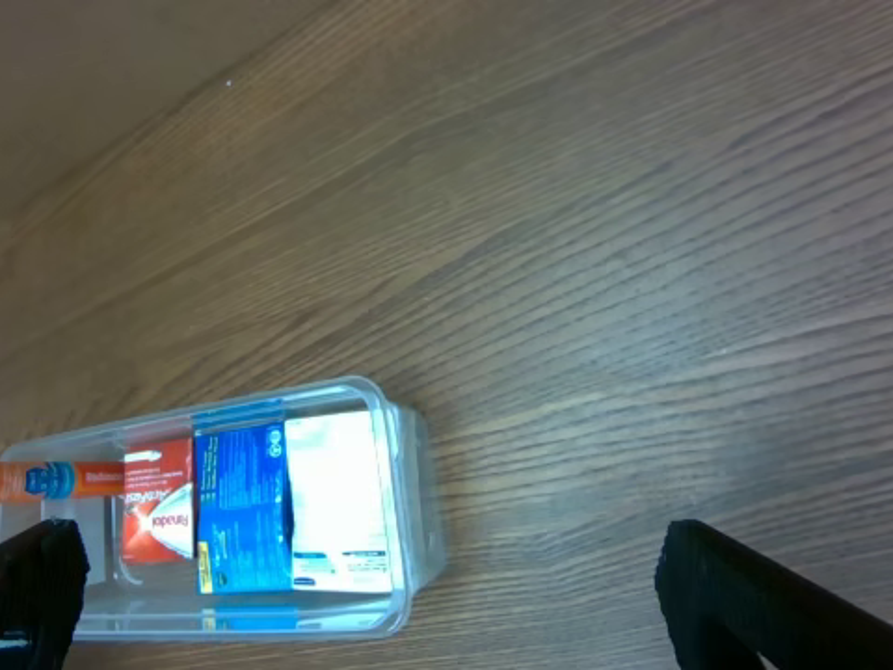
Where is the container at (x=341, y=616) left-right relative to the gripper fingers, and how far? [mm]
14 mm to the left, roughly.

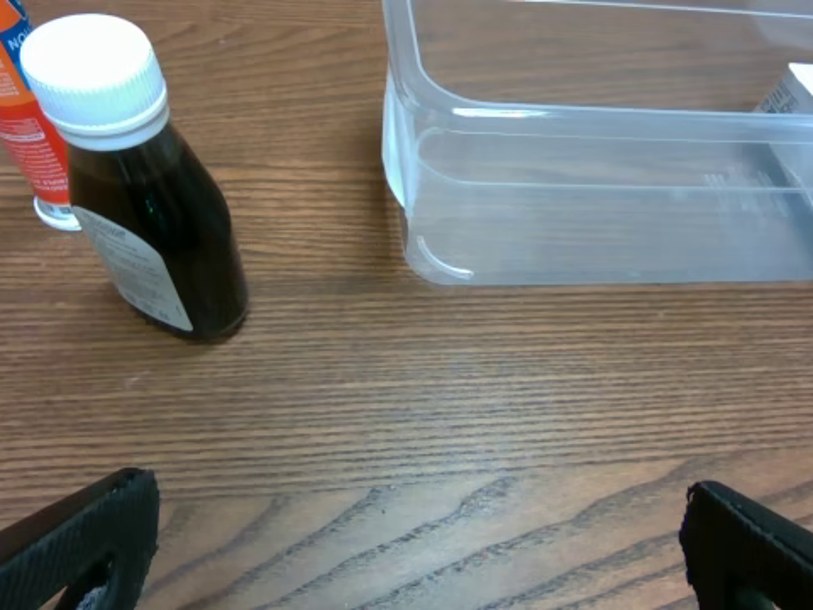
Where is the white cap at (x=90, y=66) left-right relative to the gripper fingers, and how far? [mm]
76 mm to the left, roughly.

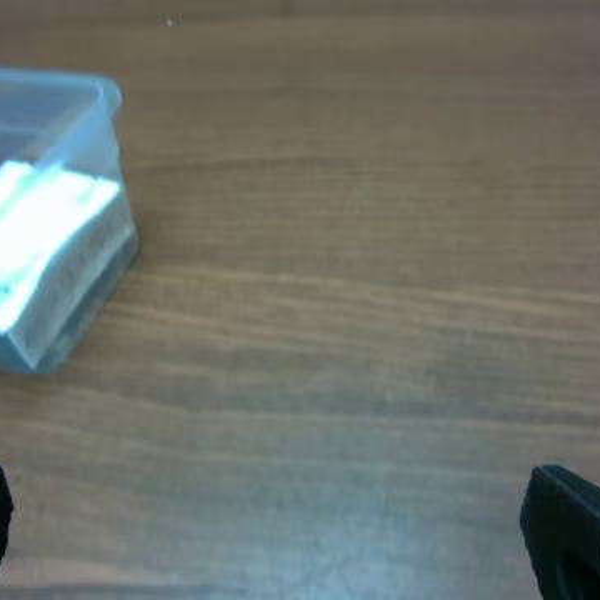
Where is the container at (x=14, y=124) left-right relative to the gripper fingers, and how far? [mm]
140 mm to the left, roughly.

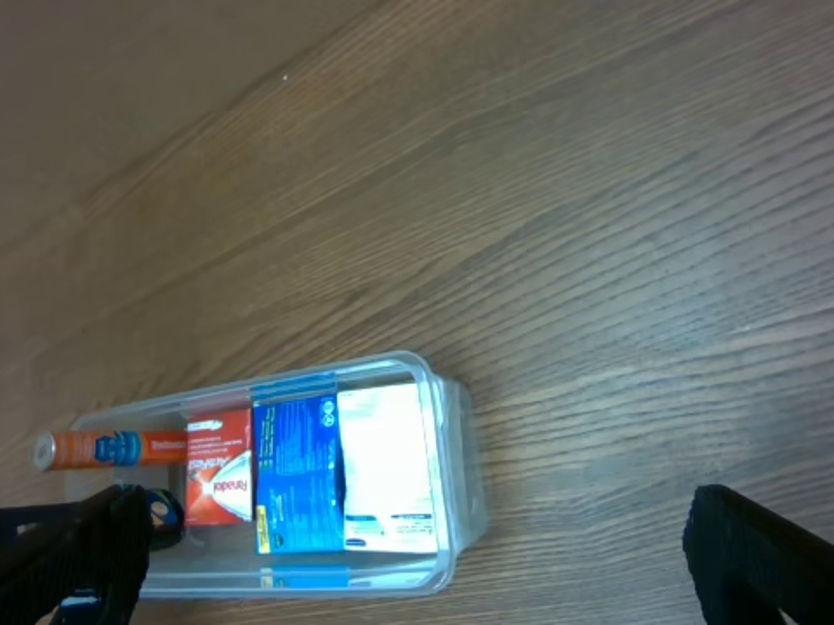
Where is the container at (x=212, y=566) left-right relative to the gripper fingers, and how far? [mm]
155 mm to the left, roughly.

